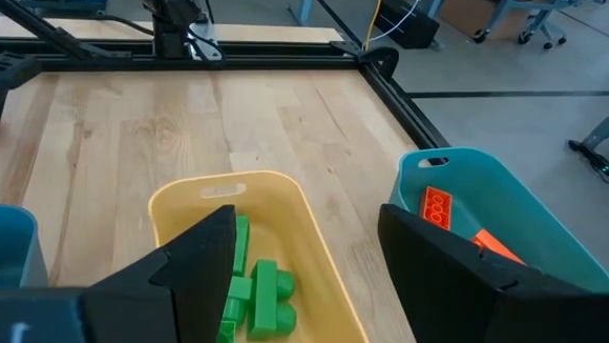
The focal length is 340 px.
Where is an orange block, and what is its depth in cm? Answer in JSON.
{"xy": [437, 199], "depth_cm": 42.0}
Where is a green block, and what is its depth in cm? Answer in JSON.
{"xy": [229, 329], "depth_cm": 27.7}
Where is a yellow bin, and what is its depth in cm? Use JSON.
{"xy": [265, 194], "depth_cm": 35.0}
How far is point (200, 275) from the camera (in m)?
0.07
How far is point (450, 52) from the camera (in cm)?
290.2
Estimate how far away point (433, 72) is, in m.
2.58
